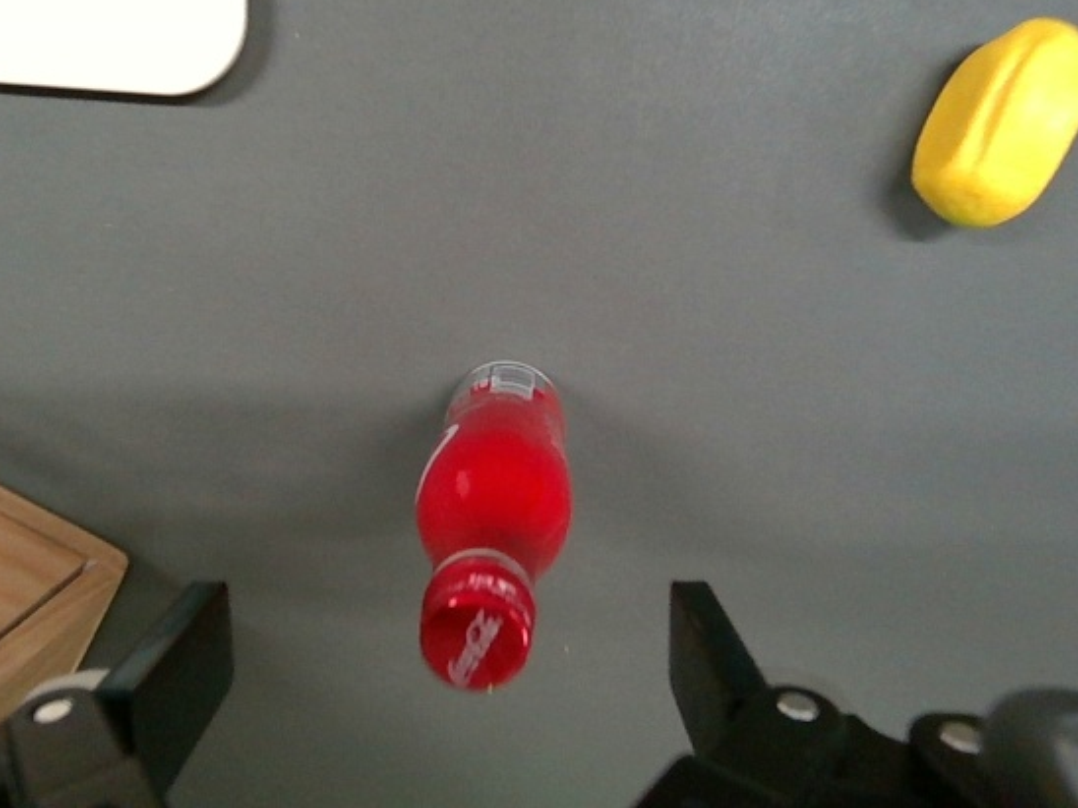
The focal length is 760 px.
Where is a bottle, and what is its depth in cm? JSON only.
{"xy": [494, 488], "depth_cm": 23.0}
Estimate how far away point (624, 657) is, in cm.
37.7
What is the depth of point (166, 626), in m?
0.12
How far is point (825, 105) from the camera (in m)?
0.33
